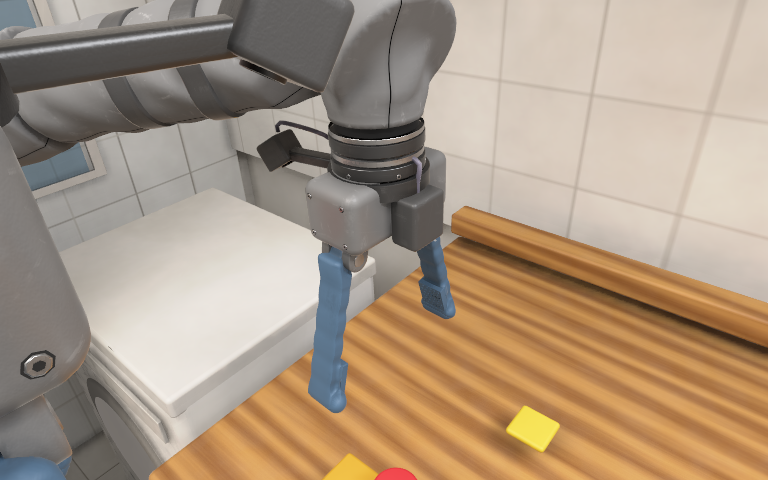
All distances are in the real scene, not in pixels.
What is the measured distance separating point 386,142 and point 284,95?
2.72 inches

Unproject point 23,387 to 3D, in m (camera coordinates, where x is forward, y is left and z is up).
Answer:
(0.071, 0.049, -0.020)

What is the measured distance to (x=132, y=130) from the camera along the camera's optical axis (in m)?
0.340

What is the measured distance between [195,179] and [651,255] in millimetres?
1468

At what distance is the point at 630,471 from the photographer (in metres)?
0.695

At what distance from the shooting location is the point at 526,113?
109.5 cm

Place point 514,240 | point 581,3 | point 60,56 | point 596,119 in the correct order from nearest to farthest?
point 60,56 → point 581,3 → point 596,119 → point 514,240

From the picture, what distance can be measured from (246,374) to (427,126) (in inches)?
28.09

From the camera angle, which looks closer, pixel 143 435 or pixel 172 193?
pixel 143 435

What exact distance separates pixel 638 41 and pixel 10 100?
1.010 meters

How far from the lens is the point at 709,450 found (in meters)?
0.717

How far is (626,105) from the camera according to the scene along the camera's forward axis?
95.9 centimetres

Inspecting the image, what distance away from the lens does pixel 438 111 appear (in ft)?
4.069

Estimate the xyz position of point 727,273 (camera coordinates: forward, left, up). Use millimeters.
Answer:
(971, -644, -63)

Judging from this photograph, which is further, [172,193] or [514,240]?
[172,193]

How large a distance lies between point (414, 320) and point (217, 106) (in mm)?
718

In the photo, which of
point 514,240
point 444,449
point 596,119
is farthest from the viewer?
point 514,240

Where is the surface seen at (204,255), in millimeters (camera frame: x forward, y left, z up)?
(1267, 439, -38)

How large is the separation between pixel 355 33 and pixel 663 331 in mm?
875

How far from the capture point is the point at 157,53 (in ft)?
0.335

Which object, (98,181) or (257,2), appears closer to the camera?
(257,2)

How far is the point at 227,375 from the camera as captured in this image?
96.9cm

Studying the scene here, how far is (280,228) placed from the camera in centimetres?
136.4
